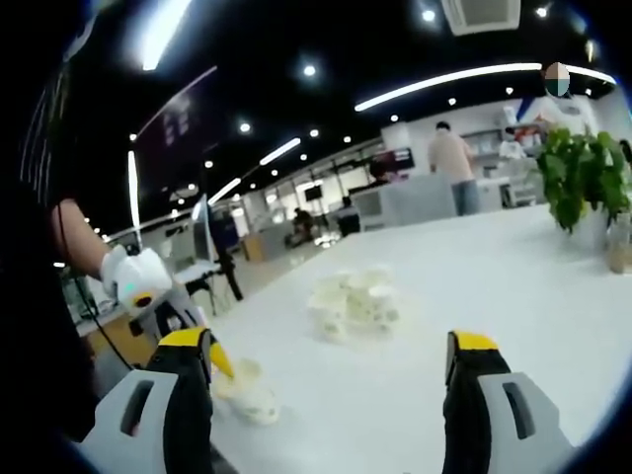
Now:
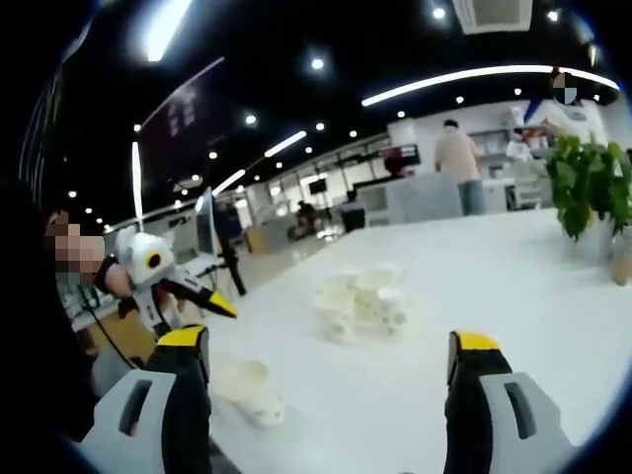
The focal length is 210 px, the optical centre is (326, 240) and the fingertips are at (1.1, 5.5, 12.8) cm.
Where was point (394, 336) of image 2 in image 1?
[387, 333]
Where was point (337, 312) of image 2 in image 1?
[328, 311]
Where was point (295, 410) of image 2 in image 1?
[291, 411]
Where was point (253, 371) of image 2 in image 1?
[246, 369]
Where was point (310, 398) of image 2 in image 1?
[304, 397]
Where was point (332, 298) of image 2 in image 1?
[324, 298]
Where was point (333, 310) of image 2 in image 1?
[325, 309]
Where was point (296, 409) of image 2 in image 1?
[292, 410]
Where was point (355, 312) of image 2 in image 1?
[348, 311]
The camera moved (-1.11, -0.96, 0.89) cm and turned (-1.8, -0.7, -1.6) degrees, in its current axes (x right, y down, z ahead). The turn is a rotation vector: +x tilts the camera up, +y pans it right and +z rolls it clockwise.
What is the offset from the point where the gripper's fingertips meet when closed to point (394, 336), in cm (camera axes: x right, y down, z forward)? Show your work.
Same point in image 1: (387, 333)
Lens distortion: too large to triangulate
Depth ≈ 31.1 cm
Right of the camera ≈ 11.2 cm
Down from the camera ≈ 16.0 cm
Offset = (right, down, depth) - fingertips = (11.2, 16.0, 31.1) - (1.1, 5.5, 12.8) = (10.1, 10.5, 18.3) cm
Is that point where the fingertips would close? no
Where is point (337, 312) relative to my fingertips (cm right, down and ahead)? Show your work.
Same point in image 1: (328, 311)
Lens distortion: small
Without the rotation = (328, 311) rotated by (1.8, 0.7, 1.6) degrees = (329, 304)
Disparity in x = 329 - 337 = -8 px, too small to triangulate
Depth ≈ 32.2 cm
Right of the camera ≈ 1.6 cm
Down from the camera ≈ 11.6 cm
Offset = (right, down, depth) - fingertips = (1.6, 11.6, 32.2) - (1.1, 5.5, 12.8) = (0.5, 6.1, 19.4) cm
Is that point where the fingertips would close? no
